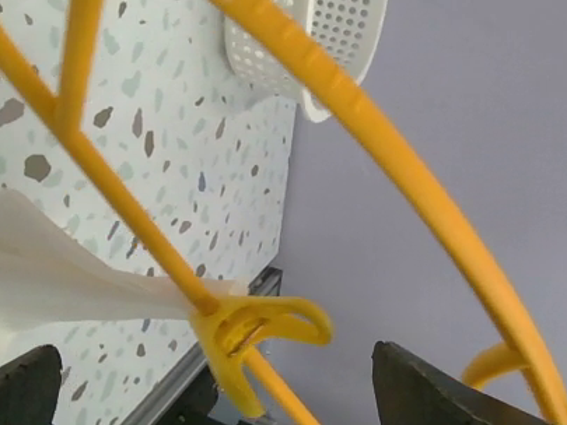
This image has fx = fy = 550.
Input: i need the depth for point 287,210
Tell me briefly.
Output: Approximately 76.6cm.
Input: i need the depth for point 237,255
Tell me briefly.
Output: Approximately 64.1cm.
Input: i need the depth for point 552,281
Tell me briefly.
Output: Approximately 66.4cm.
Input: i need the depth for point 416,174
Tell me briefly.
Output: Approximately 11.0cm.
